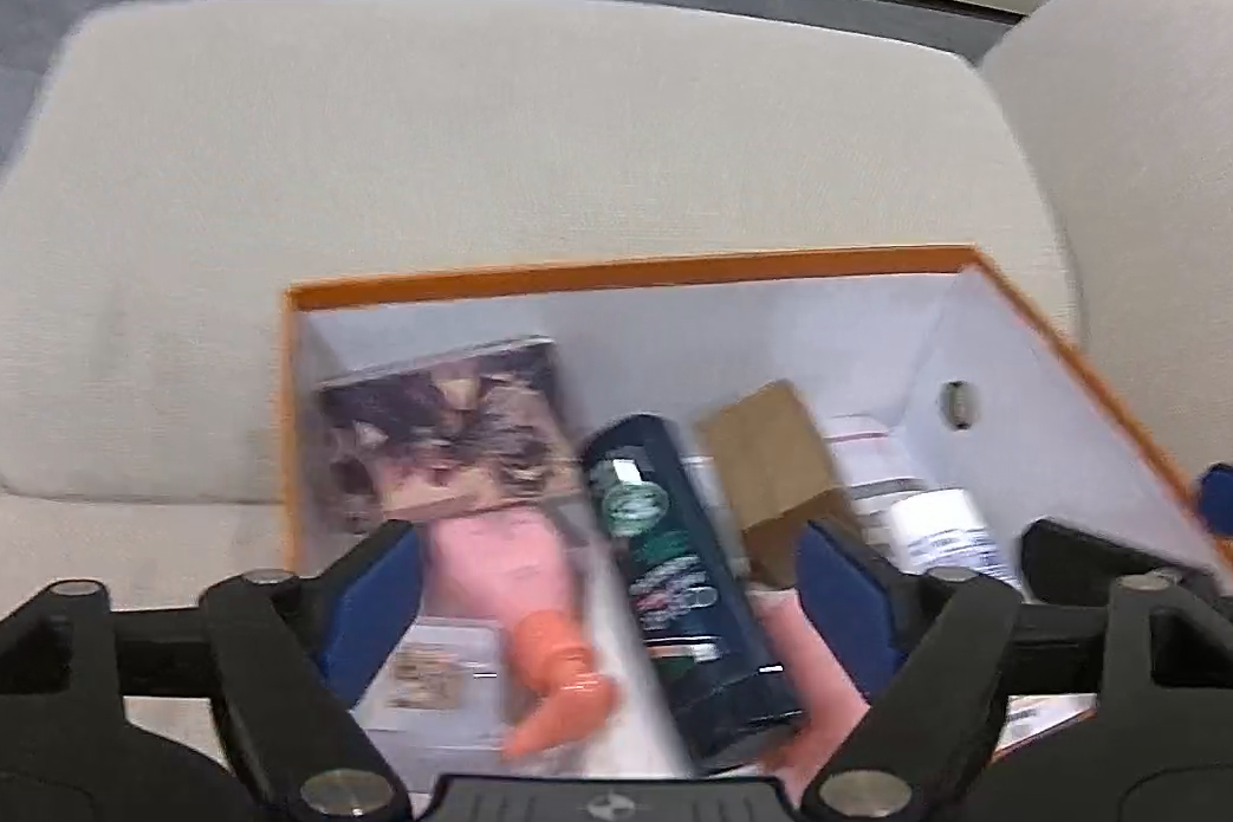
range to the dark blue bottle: 10.6 inches.
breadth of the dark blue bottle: 1.4 inches.
